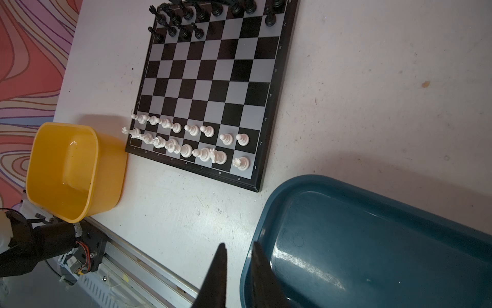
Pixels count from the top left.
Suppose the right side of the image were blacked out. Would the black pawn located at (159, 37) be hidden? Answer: No
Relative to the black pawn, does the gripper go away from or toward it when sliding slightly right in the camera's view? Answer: Away from
